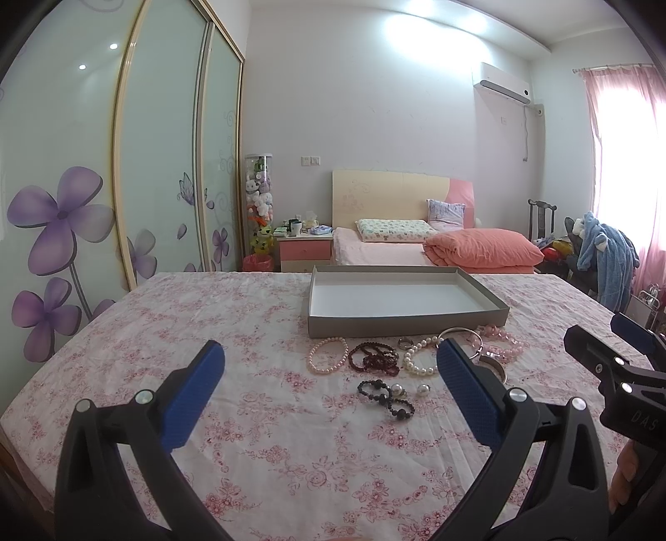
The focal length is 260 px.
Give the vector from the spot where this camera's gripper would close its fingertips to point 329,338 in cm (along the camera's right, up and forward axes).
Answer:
(-0.3, -5.7, 21.6)

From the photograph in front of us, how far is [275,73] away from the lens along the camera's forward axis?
1893 millimetres

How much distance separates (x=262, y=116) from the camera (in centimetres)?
204.5

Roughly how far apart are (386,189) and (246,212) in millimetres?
1361

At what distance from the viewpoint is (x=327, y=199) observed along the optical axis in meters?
2.360

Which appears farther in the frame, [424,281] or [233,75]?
[233,75]

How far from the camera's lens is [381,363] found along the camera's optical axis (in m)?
0.292

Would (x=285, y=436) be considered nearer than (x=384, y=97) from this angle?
Yes

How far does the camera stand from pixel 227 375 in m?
0.266

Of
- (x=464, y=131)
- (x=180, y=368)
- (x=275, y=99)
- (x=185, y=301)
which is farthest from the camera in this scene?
(x=464, y=131)

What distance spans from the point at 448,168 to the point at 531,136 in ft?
4.821

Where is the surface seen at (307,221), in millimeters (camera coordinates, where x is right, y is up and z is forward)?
(-219, 456, 2280)

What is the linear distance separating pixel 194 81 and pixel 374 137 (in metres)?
1.664

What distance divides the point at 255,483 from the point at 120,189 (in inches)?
39.96

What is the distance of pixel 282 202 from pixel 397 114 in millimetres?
1437

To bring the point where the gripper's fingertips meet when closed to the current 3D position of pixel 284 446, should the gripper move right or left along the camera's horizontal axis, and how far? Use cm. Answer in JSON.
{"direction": "left", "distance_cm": 4.2}

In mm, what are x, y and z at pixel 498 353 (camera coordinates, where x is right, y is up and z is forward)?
(234, -115, 291)

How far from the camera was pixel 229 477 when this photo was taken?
0.477ft

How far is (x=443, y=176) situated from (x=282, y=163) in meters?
1.618

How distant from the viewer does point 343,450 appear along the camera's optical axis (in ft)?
0.601

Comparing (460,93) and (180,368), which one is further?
(460,93)

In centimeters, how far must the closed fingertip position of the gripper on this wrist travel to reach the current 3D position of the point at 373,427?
14.2

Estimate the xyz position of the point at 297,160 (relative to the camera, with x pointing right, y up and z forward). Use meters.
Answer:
(-0.320, 1.039, 2.223)

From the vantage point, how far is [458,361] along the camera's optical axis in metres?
0.088

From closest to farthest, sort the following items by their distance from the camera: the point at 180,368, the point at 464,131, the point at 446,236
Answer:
the point at 180,368 < the point at 446,236 < the point at 464,131

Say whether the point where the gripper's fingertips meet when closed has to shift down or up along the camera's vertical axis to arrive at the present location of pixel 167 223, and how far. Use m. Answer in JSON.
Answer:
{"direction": "up", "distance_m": 0.288}

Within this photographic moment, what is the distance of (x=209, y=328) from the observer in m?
0.356
